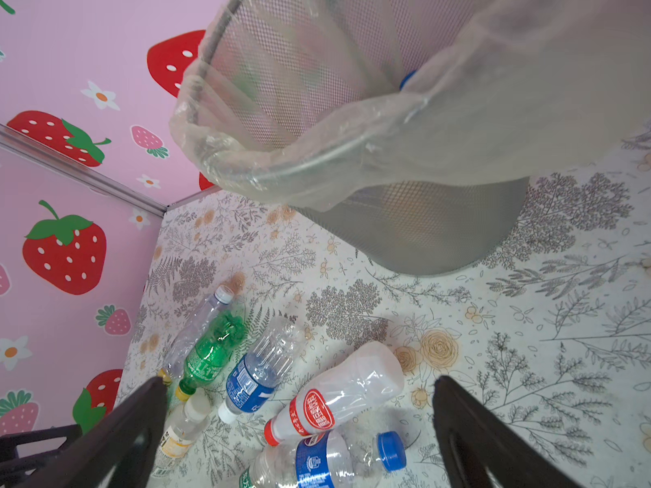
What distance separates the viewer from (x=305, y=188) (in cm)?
13.1

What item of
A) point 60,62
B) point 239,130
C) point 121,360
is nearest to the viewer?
point 239,130

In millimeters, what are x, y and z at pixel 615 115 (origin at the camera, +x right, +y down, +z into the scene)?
(111, -47, 116)

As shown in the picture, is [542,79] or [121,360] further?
[121,360]

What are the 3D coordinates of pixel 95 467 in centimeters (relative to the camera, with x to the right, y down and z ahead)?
(-5.4, 4.9, 6.0)

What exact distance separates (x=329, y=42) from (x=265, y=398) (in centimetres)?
43.0

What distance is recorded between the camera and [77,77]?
0.442m

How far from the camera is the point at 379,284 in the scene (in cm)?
39.0

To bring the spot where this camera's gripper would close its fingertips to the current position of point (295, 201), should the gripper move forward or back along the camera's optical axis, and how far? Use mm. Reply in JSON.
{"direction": "forward", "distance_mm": 51}

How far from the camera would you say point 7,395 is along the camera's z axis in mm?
507

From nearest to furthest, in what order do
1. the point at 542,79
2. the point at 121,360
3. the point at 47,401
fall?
the point at 542,79, the point at 47,401, the point at 121,360

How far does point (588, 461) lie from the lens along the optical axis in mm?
253

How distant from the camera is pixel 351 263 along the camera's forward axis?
42.2 cm

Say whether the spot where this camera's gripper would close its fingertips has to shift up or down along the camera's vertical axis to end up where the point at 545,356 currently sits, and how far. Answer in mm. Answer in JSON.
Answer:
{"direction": "down", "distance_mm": 52}

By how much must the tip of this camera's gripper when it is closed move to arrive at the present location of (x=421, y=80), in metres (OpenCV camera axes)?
(0.043, -0.102, 0.003)

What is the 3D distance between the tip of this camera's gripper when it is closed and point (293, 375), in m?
0.346

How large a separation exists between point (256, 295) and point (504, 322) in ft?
1.209

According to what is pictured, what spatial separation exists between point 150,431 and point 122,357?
81.9cm

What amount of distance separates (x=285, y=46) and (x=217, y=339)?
0.404 meters

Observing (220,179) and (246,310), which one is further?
(246,310)

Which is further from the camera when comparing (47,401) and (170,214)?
(170,214)

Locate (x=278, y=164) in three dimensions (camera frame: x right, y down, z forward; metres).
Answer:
(-0.022, -0.035, 0.127)

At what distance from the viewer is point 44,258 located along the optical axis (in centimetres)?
58.2

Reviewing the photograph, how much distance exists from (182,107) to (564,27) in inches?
8.71

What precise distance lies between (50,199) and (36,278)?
0.181 metres

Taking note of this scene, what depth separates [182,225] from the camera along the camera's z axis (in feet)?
2.341

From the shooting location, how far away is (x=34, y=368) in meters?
0.545
